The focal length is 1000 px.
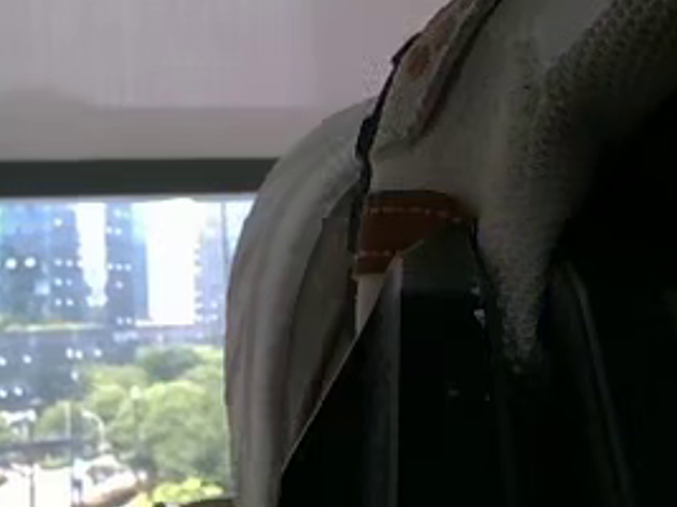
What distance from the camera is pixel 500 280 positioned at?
0.08 m

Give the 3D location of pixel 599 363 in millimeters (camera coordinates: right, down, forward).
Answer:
(19, 8, 71)

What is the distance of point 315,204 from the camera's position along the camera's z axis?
0.14m

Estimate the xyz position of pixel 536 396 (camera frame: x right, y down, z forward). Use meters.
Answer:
(0.015, 0.011, 0.078)

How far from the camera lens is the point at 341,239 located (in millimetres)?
134

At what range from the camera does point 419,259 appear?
8.4 cm

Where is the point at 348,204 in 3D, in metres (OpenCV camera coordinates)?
(0.001, -0.007, 0.136)

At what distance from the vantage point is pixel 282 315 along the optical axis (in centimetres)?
13.8

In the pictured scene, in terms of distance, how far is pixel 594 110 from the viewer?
7.9 cm

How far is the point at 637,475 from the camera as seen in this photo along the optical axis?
2.55 inches

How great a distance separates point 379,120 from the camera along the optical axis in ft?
0.43

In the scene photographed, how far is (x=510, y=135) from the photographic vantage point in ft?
0.28
